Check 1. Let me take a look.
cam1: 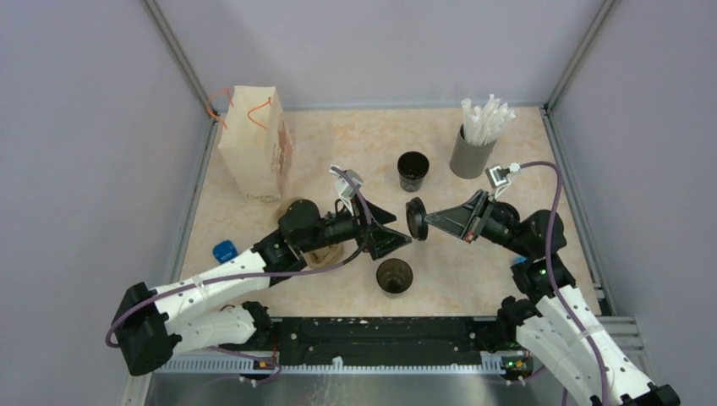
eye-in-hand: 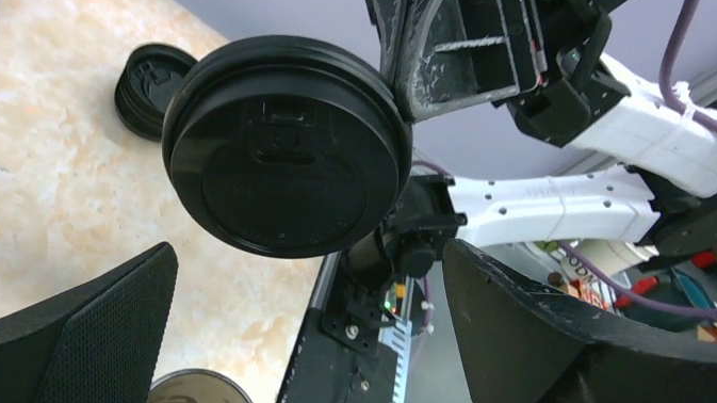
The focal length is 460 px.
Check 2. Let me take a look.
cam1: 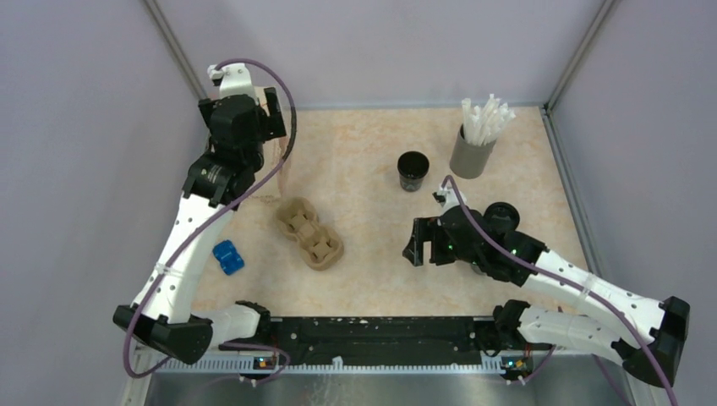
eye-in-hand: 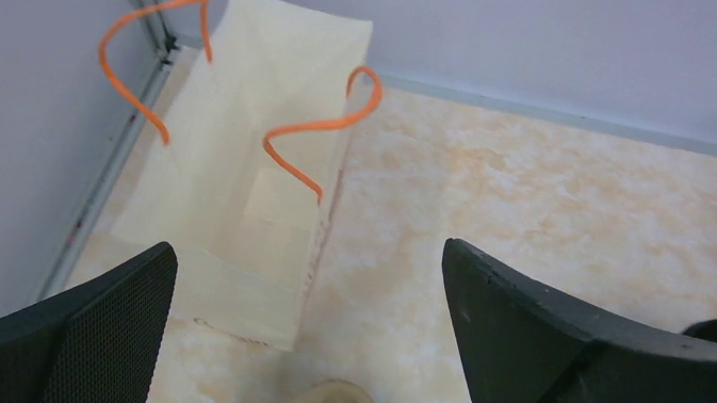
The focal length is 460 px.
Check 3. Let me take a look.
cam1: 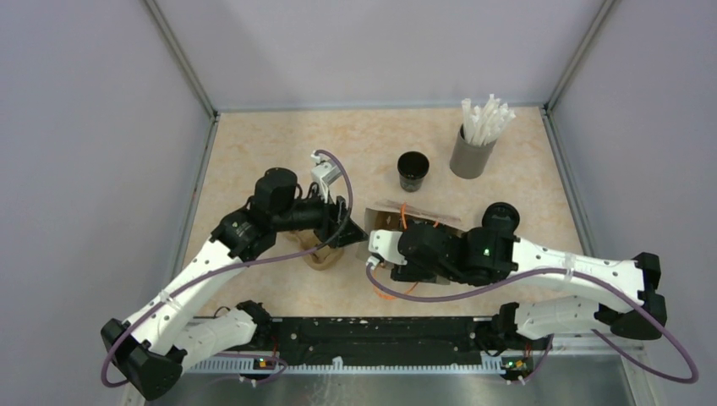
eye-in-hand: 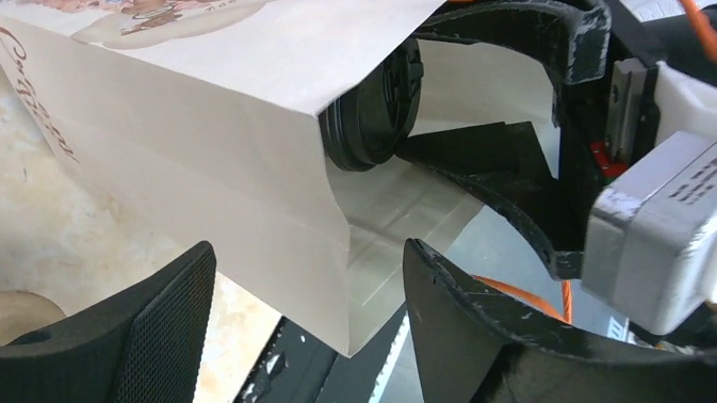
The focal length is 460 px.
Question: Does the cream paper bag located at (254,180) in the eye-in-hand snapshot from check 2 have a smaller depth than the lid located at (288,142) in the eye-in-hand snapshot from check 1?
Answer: No.

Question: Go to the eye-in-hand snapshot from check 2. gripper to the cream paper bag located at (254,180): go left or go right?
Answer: left

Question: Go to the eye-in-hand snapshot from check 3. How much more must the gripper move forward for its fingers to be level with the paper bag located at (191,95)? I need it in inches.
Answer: 0.9

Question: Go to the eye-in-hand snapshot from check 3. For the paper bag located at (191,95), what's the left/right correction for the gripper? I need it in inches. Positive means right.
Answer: -1.3

